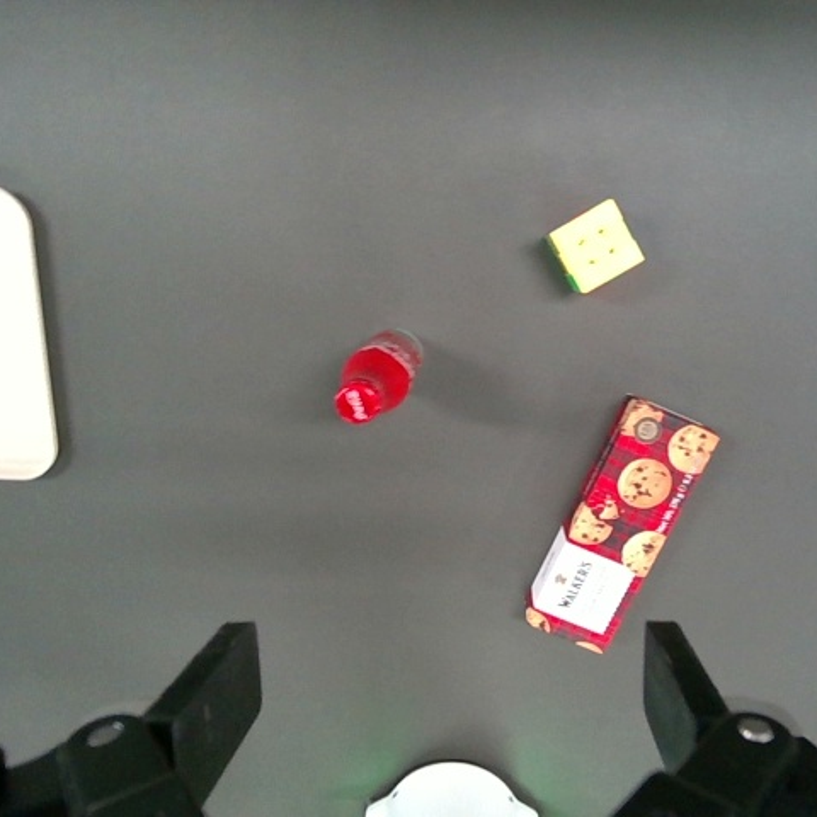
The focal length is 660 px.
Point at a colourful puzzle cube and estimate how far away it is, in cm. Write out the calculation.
Pixel: (598, 247)
Edges: (564, 264), (627, 229)
Apparent size = sqrt((627 - 564)^2 + (264 - 229)^2) = 72 px
Real size ≈ 5.7 cm
Distance from the camera = focal length * real size / apparent size = 660 * 5.7 / 72 = 52.2 cm
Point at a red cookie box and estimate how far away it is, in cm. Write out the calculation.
Pixel: (654, 458)
Edges: (562, 635), (675, 414)
Apparent size = sqrt((675 - 562)^2 + (635 - 414)^2) = 248 px
Real size ≈ 23.7 cm
Distance from the camera = focal length * real size / apparent size = 660 * 23.7 / 248 = 63.1 cm
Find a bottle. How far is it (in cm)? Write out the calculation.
Pixel: (378, 373)
Edges: (354, 353), (403, 401)
Apparent size = sqrt((403 - 354)^2 + (401 - 353)^2) = 69 px
Real size ≈ 5.0 cm
Distance from the camera = focal length * real size / apparent size = 660 * 5.0 / 69 = 47.8 cm
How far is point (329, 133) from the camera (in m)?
0.56
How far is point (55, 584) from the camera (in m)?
0.65
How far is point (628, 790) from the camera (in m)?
0.72
